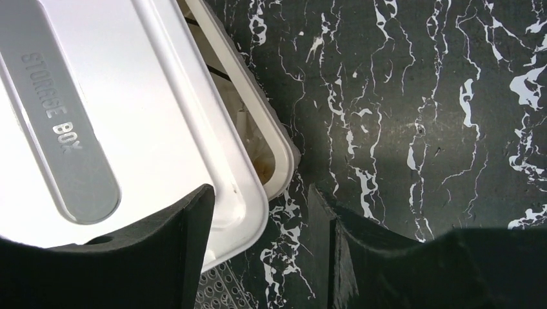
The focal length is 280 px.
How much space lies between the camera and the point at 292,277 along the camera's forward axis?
1.236ft

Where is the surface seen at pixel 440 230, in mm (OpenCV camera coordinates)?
(191, 84, 318)

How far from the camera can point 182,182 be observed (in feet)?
0.625

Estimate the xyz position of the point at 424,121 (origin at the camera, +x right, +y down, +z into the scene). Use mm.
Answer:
(173, -41, 319)

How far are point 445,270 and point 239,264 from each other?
1.306ft

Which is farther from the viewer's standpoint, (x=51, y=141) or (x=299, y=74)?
(x=299, y=74)

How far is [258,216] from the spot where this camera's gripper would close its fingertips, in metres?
0.049

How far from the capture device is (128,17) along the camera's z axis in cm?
20.0

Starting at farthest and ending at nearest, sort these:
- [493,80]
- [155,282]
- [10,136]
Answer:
1. [493,80]
2. [10,136]
3. [155,282]

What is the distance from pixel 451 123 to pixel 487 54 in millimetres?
81

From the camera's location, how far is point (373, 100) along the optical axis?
337 mm

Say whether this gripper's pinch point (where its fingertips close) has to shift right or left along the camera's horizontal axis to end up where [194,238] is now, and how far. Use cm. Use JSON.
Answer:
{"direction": "left", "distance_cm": 2.3}

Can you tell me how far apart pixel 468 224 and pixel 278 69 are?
0.964 feet

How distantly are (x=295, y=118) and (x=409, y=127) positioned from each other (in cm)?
13.9

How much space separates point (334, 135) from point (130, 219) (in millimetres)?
251

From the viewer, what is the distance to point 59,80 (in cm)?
18.7

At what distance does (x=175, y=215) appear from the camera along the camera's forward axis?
0.096 metres

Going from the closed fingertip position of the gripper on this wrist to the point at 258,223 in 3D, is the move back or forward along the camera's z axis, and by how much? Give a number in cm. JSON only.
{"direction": "forward", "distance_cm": 4.4}

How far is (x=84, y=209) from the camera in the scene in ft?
0.584

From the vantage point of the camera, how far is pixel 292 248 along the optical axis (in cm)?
37.6

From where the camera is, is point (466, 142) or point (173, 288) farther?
point (466, 142)

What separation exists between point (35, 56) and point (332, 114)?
28.9 centimetres

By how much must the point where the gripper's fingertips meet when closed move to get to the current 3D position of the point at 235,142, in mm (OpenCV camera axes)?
(-19, -28, 46)

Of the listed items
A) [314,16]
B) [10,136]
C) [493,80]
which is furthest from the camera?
[314,16]

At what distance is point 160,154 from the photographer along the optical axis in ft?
0.626

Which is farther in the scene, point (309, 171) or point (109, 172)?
point (309, 171)

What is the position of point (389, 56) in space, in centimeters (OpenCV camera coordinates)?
(13.7, -12.0, 33.0)
